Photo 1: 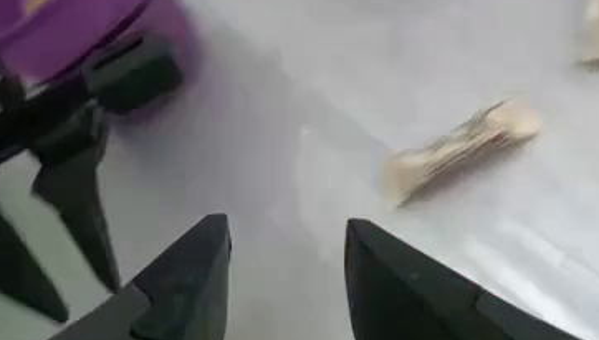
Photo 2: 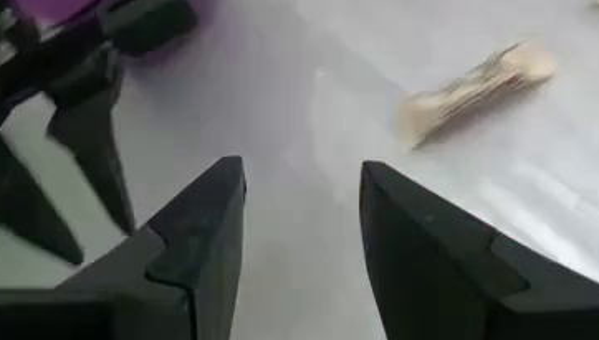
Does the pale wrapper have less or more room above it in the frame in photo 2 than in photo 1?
Less.
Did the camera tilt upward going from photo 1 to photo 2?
No.
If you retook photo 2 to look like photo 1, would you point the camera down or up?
Up.
